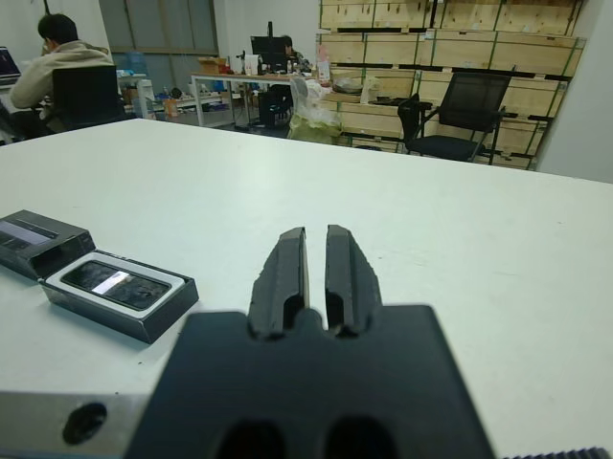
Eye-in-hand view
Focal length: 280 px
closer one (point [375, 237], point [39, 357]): point [39, 357]
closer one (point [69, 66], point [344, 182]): point [344, 182]
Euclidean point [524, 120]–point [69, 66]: 3.2m
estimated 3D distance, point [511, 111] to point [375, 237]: 2.6m
